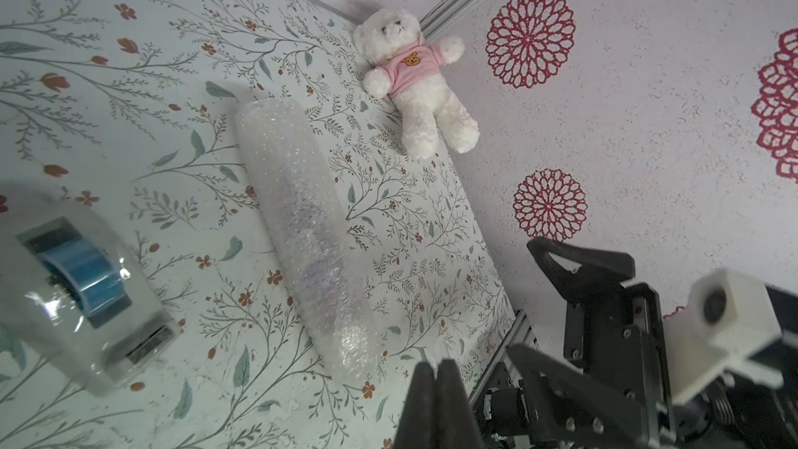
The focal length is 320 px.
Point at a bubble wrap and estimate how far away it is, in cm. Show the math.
Position in the image: (306, 228)
Opposite edges: (263, 99), (362, 383)
Apparent size = sqrt((362 - 263)^2 + (383 - 99)^2) = 301 px
True size: about 29.8 cm
Depth = focal length * true size / apparent size = 320 * 29.8 / 301 = 31.7 cm
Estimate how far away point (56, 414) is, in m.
0.197
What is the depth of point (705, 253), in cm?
65.6
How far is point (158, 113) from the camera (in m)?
0.305
